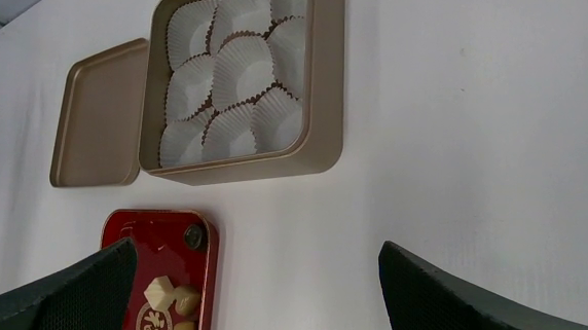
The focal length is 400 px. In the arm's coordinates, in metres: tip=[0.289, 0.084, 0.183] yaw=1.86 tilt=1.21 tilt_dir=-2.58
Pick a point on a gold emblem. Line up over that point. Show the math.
Gold emblem: pixel (153, 324)
Where the gripper would land: (398, 275)
Error right in the image: about -0.253 m
Error up in the image: about -0.041 m
Image right, in the arm's axes = (cos(yaw), sin(yaw)) = (cos(1.86), sin(1.86)) = (-0.285, 0.958)
Image up, in the arm's axes = (-sin(yaw), cos(yaw)) = (-0.958, -0.285)
Move = error right * image right + error up * image up = -0.253 * (-0.285, 0.958) + (-0.041) * (-0.958, -0.285) = (0.111, -0.231) m
New position = tip + move = (0.289, 0.084) + (0.111, -0.231) = (0.400, -0.147) m
Distance to move = sqrt(0.111^2 + (-0.231)^2) = 0.256 m
Lined up before the move (within 0.02 m)? 0.256 >= 0.02, so no
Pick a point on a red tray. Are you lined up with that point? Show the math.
Red tray: pixel (155, 231)
Where the gripper would land: (398, 275)
Error right in the image: about -0.255 m
Error up in the image: about 0.055 m
Image right, in the arm's axes = (cos(yaw), sin(yaw)) = (cos(1.86), sin(1.86)) = (-0.285, 0.958)
Image up, in the arm's axes = (-sin(yaw), cos(yaw)) = (-0.958, -0.285)
Move = error right * image right + error up * image up = -0.255 * (-0.285, 0.958) + 0.055 * (-0.958, -0.285) = (0.020, -0.260) m
New position = tip + move = (0.289, 0.084) + (0.020, -0.260) = (0.309, -0.176) m
Distance to move = sqrt(0.020^2 + (-0.260)^2) = 0.261 m
Lined up (within 0.02 m)? 0.261 >= 0.02, so no
